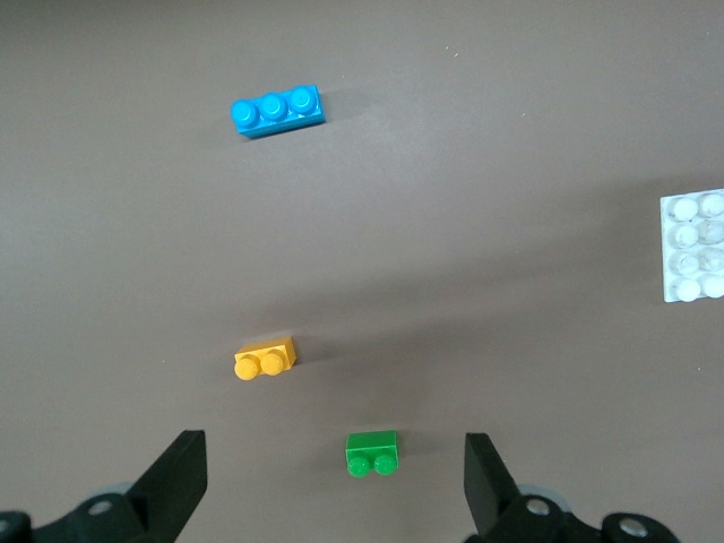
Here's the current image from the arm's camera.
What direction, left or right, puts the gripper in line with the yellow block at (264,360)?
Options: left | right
left
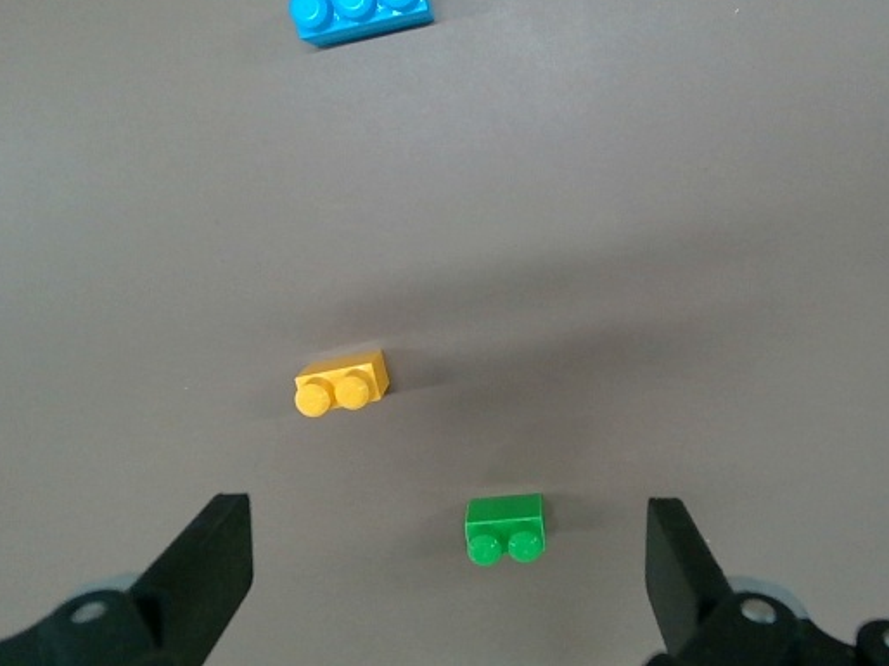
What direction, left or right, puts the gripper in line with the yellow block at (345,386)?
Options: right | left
left
